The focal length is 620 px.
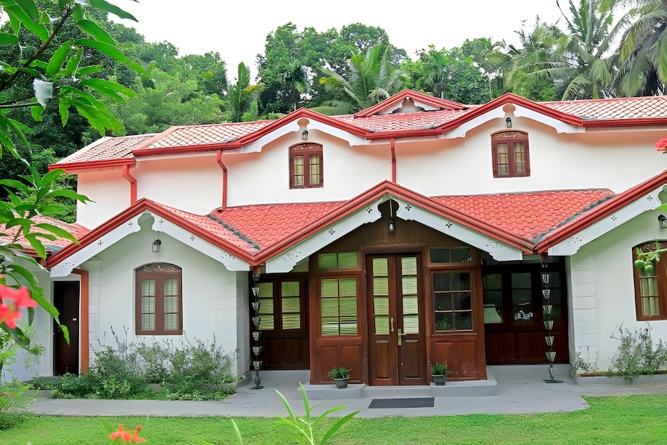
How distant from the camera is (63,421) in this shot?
11.0 metres

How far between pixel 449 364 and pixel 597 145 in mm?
6879

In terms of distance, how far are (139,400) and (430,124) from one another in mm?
9405

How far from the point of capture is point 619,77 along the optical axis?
1253 inches

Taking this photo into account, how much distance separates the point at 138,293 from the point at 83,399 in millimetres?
2434

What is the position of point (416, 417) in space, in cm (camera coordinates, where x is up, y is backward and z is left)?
(-325, -1038, -140)

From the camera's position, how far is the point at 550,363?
13.0 meters

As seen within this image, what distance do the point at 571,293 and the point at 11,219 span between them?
1180cm

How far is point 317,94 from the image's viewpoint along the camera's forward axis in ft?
131

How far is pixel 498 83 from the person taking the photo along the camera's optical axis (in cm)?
4159

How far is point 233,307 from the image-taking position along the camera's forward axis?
535 inches

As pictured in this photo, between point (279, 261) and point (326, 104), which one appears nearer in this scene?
point (279, 261)

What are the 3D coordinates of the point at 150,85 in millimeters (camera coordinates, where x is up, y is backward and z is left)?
(8190, -37507, 10901)

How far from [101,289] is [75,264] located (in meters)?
0.87

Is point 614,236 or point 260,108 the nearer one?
point 614,236

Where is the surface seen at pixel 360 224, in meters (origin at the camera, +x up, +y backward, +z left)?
(-0.04, -12.50, -0.55)

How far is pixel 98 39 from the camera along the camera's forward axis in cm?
246

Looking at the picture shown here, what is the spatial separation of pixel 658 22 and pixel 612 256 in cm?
2321

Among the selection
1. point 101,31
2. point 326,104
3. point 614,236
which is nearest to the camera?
point 101,31

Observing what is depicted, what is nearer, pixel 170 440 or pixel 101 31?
pixel 101 31

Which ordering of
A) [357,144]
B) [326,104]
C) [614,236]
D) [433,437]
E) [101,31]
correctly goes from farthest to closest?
[326,104] > [357,144] > [614,236] > [433,437] > [101,31]

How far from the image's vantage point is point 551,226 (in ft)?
42.2

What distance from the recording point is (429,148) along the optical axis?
15764 mm
